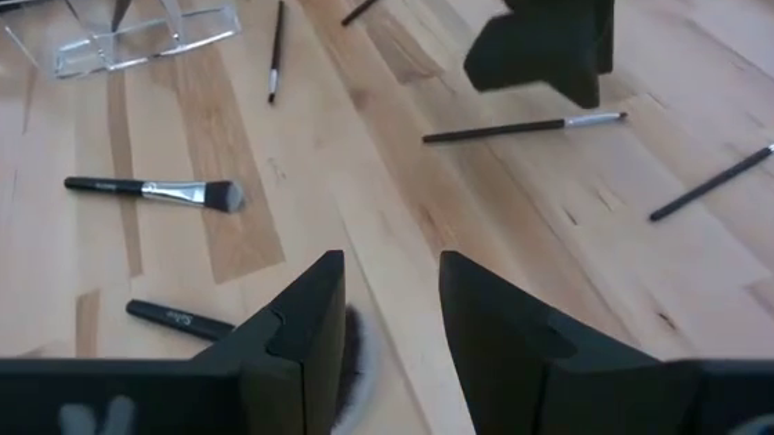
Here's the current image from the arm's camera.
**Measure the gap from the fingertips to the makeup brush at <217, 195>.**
Around 0.222 m.

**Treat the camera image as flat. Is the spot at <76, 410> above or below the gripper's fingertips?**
Below.

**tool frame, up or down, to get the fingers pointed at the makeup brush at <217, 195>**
Down.

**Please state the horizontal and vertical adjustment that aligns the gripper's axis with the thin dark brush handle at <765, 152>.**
Right by 0.272 m; down by 0.028 m.

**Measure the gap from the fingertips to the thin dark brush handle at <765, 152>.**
Around 0.337 m.

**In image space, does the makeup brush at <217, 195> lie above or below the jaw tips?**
Above.

